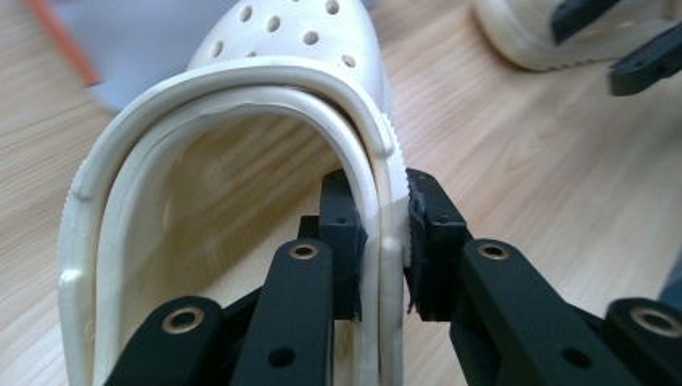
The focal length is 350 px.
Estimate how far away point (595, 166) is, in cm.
26.9
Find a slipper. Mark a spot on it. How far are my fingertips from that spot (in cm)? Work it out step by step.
Where the fingertips would meet: pixel (372, 213), depth: about 11.2 cm
Slipper: pixel (216, 224), depth: about 17.7 cm
Ahead = object depth - fingertip depth = 17.7 - 11.2 = 6.5 cm
Right of the fingertips: about -7.3 cm
Down from the fingertips: about 1.0 cm
Total distance = sqrt(ahead^2 + right^2 + down^2) = sqrt(6.5^2 + (-7.3)^2 + 1.0^2) = 9.8 cm
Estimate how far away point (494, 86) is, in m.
0.284
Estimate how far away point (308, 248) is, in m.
0.076
